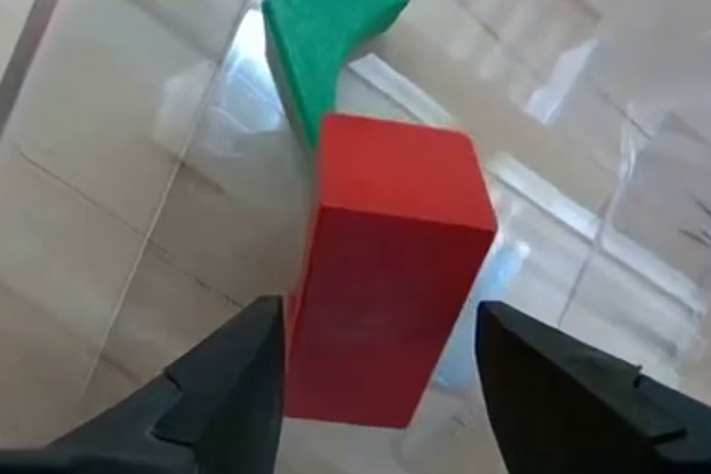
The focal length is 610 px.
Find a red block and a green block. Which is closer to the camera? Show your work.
Red block: at (404, 224), depth ≈ 9.9 cm
Green block: at (329, 13), depth ≈ 12.1 cm
Depths: 9.9 < 12.1
Answer: red block
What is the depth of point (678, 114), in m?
0.165
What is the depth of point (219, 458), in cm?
6.7
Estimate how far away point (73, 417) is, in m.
0.157
